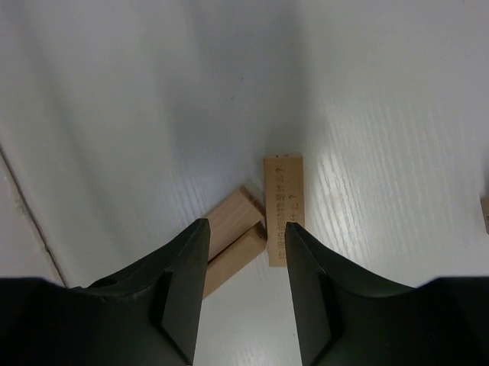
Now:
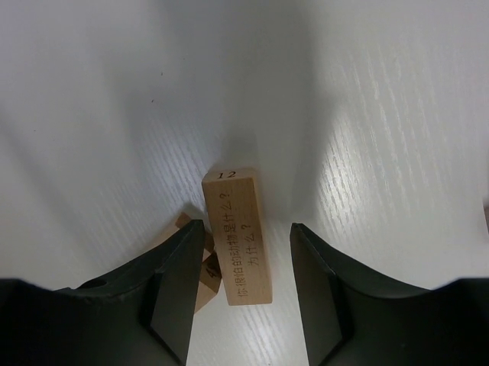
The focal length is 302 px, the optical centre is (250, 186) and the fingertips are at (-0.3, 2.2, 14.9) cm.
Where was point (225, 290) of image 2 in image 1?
[268, 252]
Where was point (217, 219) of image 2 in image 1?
[271, 189]
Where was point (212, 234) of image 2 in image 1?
[264, 203]
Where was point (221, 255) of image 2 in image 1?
[270, 220]
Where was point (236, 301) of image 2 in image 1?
[276, 262]
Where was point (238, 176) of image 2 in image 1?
[291, 156]
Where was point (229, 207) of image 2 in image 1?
[282, 180]
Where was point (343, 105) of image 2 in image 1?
[371, 110]
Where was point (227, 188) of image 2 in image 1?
[282, 164]
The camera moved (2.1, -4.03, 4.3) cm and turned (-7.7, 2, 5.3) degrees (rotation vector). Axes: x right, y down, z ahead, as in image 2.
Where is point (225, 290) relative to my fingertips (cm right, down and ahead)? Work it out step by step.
In image 1: (268, 252)
Lens distortion: small
With the camera's turn undone = (268, 252) rotated by (7.7, -2, -5.3) degrees = (261, 209)
Shift in y = 209 − 290 = -81 px
Pixels from centre = 209 − 186 = 23 px
Depth = (focal length × move down − pixels from centre × move ahead) ÷ shift = (302 × (-4.03) − 23 × 4.3) ÷ (-81) = (-1217.06 − 98.9) ÷ (-81) = -1315.96 ÷ (-81) = 16.2 cm
Right of the camera = (x − centre x) × depth ÷ focal length = (225 − 250) × 16.2 ÷ 302 = -1.3 cm
Down from the camera = (y − centre y) × depth ÷ focal length = (290 − 186) × 16.2 ÷ 302 = 5.6 cm
From the fingertips = (right, down, depth) − fingertips = (-1.3, 5.6, 16.2) − (-0.3, 2.2, 14.9) = (-1.0, 3.4, 1.3) cm
Between the fingers? no
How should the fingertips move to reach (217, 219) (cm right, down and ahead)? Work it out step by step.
In image 1: (271, 189)
Lens distortion: small
With the camera's turn undone = (271, 189) rotated by (7.7, -2, -5.3) degrees = (259, 147)
Shift in y = 147 − 219 = -72 px
Pixels from centre = 147 − 186 = -39 px
Depth = (focal length × move down − pixels from centre × move ahead) ÷ shift = (302 × (-4.03) − (-39) × 4.3) ÷ (-72) = (-1217.06 − (-167.7)) ÷ (-72) = -1049.36 ÷ (-72) = 14.6 cm
Right of the camera = (x − centre x) × depth ÷ focal length = (217 − 250) × 14.6 ÷ 302 = -1.6 cm
Down from the camera = (y − centre y) × depth ÷ focal length = (219 − 186) × 14.6 ÷ 302 = 1.6 cm
From the fingertips = (right, down, depth) − fingertips = (-1.6, 1.6, 14.6) − (-0.3, 2.2, 14.9) = (-1.3, -0.6, -0.3) cm
Between the fingers? yes
